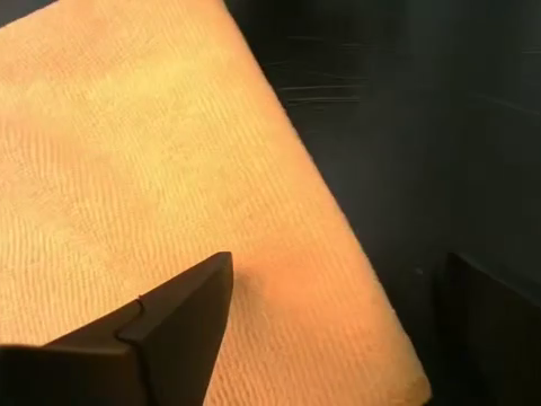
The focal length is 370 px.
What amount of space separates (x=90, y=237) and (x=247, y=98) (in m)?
0.077

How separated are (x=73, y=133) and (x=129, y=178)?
33 mm

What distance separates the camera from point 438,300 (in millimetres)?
113

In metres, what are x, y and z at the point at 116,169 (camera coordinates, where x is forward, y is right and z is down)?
(0.146, -0.058, -0.013)

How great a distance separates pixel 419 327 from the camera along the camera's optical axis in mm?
112

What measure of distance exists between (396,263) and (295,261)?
0.034m

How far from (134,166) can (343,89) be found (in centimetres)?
8.7

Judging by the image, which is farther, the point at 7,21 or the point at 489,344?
the point at 7,21

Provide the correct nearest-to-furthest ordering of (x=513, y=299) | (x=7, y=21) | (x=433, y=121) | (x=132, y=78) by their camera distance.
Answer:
(x=513, y=299) < (x=433, y=121) < (x=132, y=78) < (x=7, y=21)

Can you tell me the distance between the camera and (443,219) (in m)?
0.122

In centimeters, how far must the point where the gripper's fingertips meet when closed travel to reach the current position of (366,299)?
1.5

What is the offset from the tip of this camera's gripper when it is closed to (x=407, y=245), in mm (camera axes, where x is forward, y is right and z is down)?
(14, 26, -6)

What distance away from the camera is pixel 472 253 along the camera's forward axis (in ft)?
0.380

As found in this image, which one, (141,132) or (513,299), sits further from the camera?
(141,132)

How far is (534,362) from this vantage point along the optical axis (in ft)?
0.216

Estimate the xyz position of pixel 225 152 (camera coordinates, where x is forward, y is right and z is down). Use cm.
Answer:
(13.8, -1.6, -1.9)

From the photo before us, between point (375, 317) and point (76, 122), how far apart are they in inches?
5.45

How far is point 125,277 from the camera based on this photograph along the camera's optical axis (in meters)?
0.132

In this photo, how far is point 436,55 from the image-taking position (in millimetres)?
143

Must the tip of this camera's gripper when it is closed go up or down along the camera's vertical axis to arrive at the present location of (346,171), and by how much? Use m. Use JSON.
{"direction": "up", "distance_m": 0.032}

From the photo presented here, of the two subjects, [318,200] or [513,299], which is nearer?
[513,299]

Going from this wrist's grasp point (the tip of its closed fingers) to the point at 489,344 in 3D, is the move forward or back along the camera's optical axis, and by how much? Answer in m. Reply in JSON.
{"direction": "back", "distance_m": 0.027}

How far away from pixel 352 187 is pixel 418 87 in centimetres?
5.0

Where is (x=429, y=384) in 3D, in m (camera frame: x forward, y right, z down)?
(0.106, 0.049, 0.055)

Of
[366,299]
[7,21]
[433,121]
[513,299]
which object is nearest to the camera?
[513,299]

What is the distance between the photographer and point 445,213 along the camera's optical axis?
0.122 meters

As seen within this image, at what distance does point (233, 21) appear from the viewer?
0.523 ft
